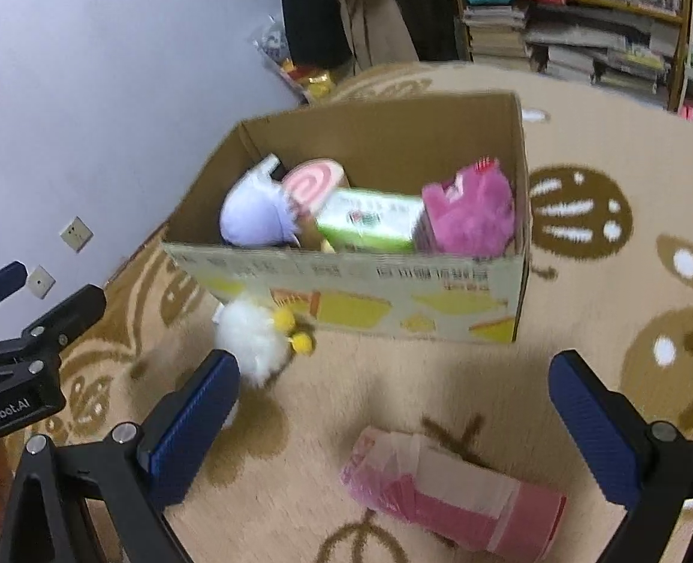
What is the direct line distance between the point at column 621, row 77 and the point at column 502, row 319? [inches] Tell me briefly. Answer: Best guess: 41 inches.
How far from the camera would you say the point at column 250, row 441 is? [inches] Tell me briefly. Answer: Roughly 10 inches.
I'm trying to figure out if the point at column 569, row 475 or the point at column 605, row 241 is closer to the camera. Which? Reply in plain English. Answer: The point at column 569, row 475, by the look of it.
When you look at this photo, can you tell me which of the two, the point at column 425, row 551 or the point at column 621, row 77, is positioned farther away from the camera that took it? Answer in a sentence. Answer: The farther one is the point at column 621, row 77.
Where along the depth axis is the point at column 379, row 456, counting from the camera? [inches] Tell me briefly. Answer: Roughly 8 inches from the viewpoint.
